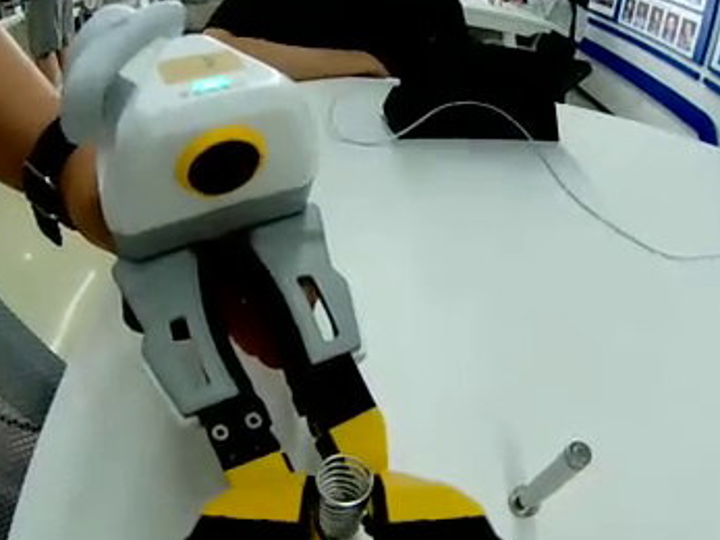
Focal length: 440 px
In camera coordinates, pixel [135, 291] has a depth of 13.7 centimeters.
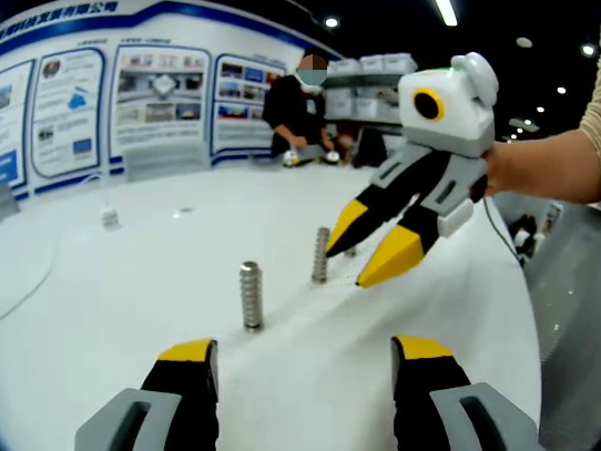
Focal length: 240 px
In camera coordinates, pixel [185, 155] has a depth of 99.0 centimeters.
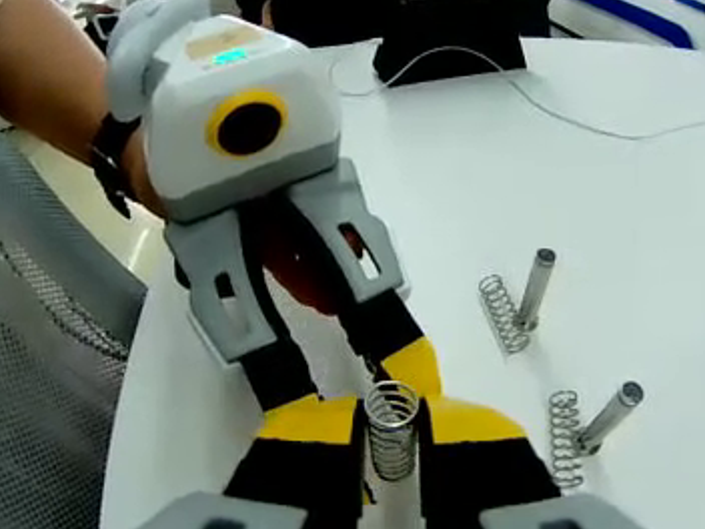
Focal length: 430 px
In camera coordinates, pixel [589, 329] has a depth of 23.2 centimeters.
